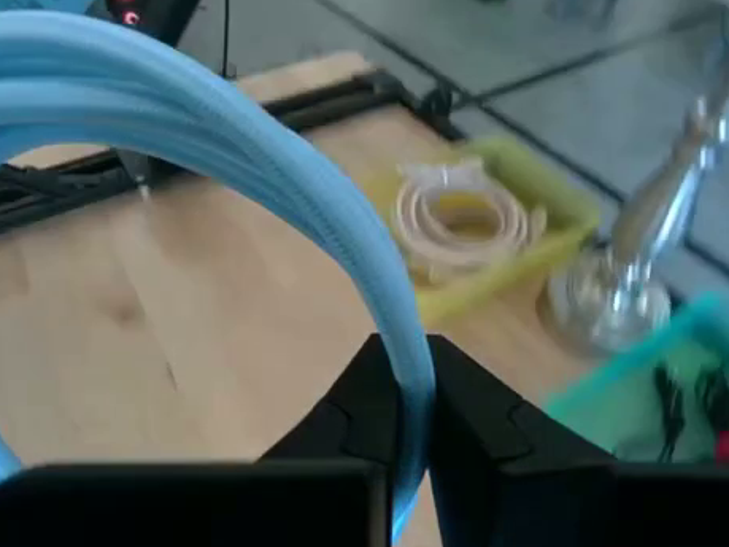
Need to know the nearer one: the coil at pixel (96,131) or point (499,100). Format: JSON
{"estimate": "coil at pixel (96,131)"}

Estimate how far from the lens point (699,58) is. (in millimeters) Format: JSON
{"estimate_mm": 2874}

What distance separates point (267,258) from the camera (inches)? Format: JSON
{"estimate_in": 24}

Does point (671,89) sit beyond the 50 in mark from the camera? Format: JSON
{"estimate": true}

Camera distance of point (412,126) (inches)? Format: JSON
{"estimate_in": 31}

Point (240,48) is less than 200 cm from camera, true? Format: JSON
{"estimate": false}

